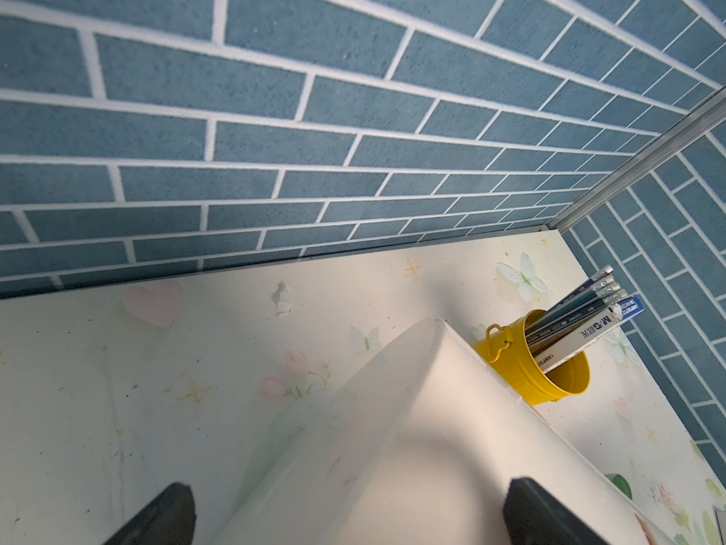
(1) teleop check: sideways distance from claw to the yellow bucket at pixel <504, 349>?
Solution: Best guess: 17.3 centimetres to the right.
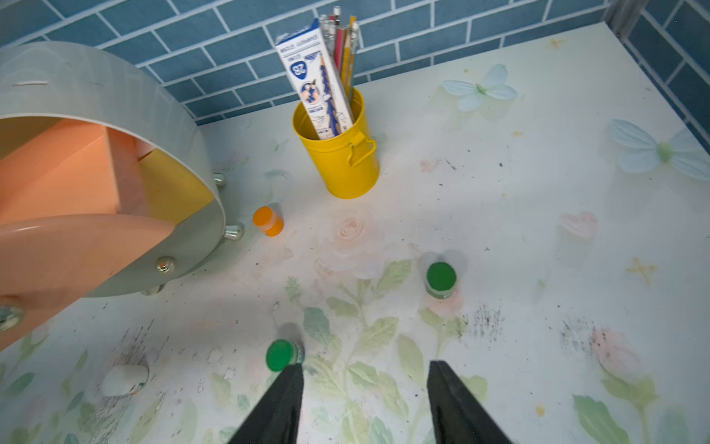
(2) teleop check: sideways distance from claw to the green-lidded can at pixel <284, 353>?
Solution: Best guess: 8.5 centimetres to the left.
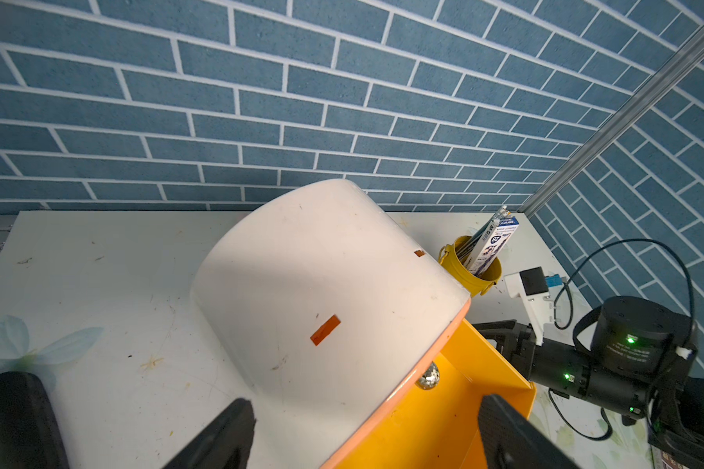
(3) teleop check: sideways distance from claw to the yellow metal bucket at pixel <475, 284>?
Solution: Best guess: 18.9 centimetres to the right.
